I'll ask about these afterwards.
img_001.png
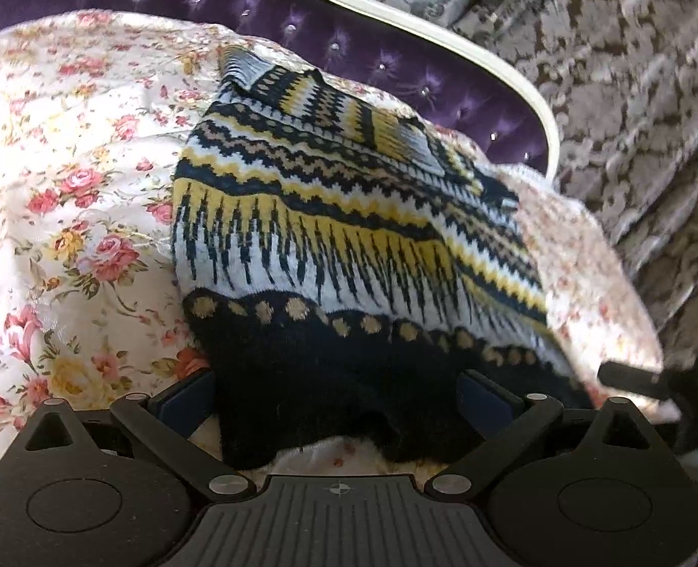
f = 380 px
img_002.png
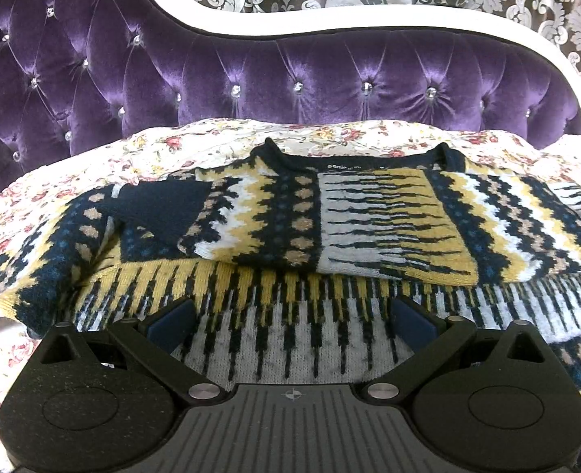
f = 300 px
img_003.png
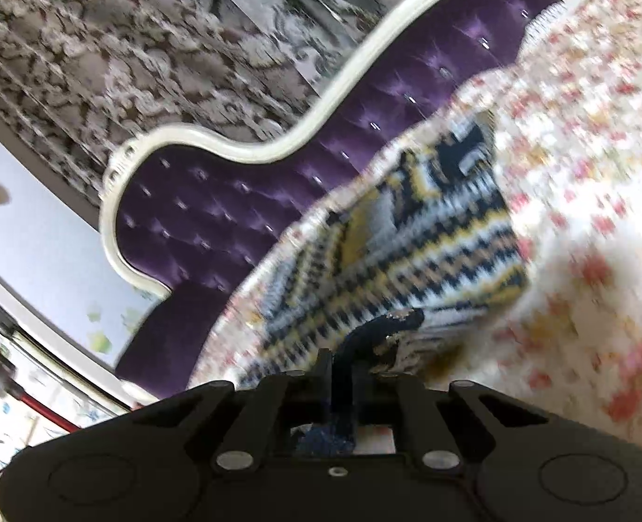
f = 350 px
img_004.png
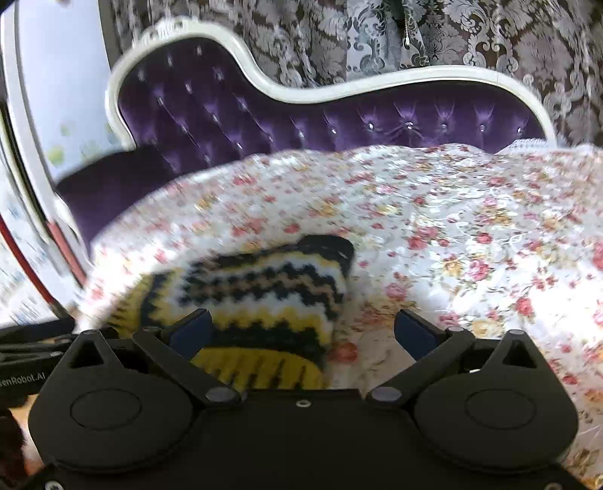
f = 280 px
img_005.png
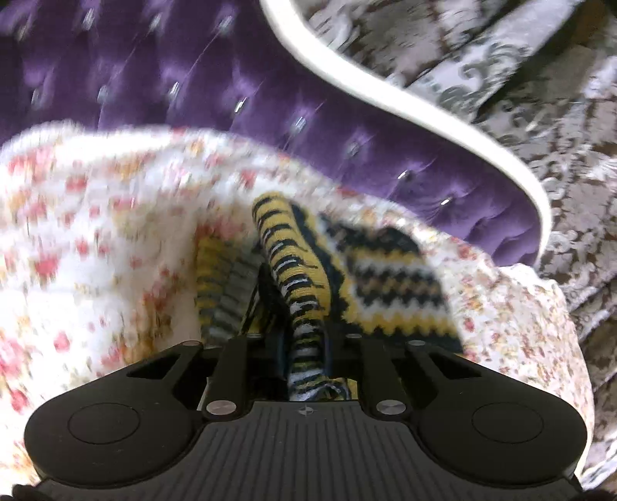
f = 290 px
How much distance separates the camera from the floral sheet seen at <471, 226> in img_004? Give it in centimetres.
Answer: About 29.2 centimetres
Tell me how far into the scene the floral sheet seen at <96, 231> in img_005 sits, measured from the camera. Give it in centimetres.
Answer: About 17.7 centimetres
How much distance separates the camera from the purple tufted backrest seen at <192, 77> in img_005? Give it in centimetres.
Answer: About 30.2 centimetres
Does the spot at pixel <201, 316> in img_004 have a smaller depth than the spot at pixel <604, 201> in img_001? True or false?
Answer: True
